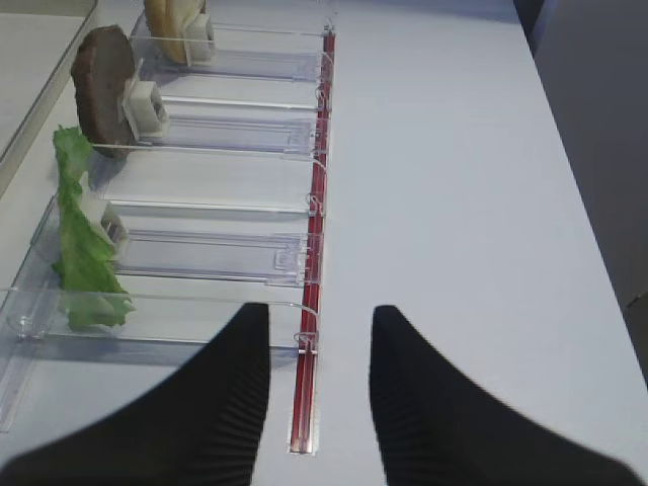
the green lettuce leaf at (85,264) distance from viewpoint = 261 mm
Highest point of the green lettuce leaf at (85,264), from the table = 101 mm
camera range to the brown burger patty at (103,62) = 327 mm
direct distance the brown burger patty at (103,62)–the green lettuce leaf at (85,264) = 145 mm
